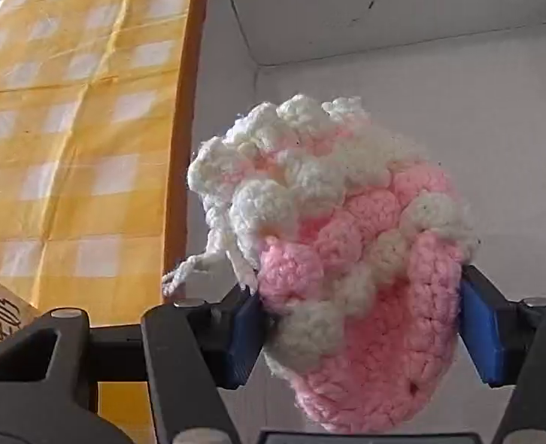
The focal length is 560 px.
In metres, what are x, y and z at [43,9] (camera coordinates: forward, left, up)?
(0.494, 0.234, 0.198)

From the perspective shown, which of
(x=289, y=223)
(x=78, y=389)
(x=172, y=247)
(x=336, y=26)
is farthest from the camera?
(x=336, y=26)

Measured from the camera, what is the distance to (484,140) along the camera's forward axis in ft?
0.992

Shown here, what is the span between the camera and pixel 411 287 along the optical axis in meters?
0.134

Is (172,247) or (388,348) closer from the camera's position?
(388,348)

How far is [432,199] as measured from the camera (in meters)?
0.140

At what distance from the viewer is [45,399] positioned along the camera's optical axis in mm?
73

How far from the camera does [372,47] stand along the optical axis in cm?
34.9

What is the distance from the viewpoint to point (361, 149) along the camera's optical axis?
5.80 inches

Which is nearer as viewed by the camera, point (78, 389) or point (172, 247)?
point (78, 389)

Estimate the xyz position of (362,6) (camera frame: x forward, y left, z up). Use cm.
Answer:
(32.1, -5.3, 13.0)

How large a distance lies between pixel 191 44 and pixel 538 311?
0.191 meters

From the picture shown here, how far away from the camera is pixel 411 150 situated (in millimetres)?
153

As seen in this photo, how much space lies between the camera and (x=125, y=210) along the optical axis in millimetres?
343

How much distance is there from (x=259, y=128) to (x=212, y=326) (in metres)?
0.058

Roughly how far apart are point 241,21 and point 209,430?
11.79 inches

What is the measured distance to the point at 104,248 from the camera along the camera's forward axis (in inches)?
13.12

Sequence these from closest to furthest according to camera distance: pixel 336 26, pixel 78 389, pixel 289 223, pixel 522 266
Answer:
pixel 78 389 < pixel 289 223 < pixel 522 266 < pixel 336 26

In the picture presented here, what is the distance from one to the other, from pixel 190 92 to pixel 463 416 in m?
0.188

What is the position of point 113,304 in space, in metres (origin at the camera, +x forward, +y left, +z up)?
(0.313, 0.092, -0.048)

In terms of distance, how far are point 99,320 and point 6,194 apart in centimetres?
13.9

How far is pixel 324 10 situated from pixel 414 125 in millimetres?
89

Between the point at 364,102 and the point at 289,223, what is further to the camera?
the point at 364,102
